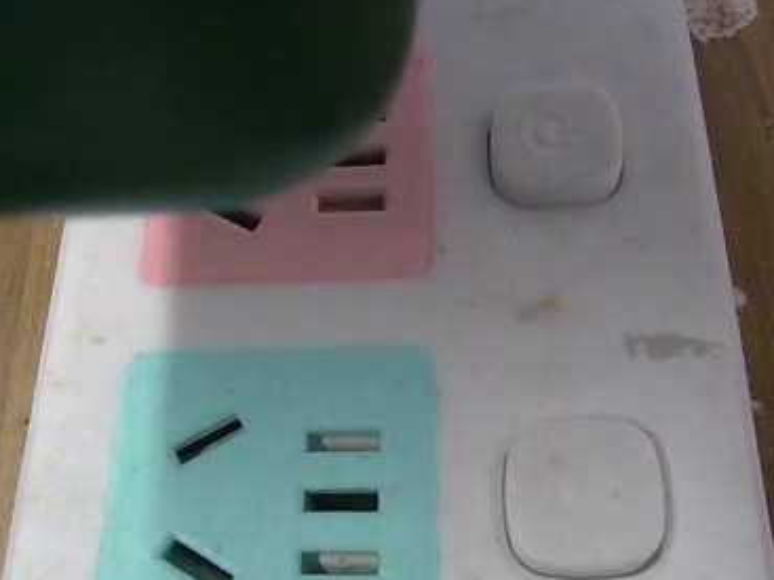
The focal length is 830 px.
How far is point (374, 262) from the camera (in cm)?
9.2
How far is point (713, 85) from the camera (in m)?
0.133
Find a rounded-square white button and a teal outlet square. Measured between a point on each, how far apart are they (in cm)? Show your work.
Rounded-square white button: pixel (587, 496), depth: about 7.9 cm
Teal outlet square: pixel (273, 532), depth: about 8.1 cm
Offset in the image plane: about 3.0 cm
Depth offset = 8.1 - 7.9 = 0.2 cm
Distance = sqrt(offset in the image plane^2 + depth offset^2) = sqrt(3.0^2 + 0.2^2) = 3.0 cm
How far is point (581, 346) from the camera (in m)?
0.086
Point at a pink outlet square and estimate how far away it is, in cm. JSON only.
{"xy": [357, 222], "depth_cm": 9.4}
